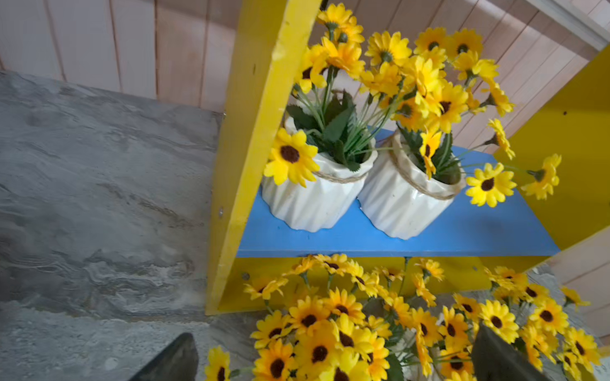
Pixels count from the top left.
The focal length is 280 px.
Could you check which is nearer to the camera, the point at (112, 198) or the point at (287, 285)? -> The point at (287, 285).
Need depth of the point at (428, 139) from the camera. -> 8.0 inches.
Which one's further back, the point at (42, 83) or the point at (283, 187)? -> The point at (42, 83).
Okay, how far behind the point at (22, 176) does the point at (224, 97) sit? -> 6.0 inches.
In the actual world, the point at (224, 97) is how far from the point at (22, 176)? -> 10.9 inches.
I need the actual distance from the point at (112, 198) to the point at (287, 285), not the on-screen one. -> 10.2 inches.
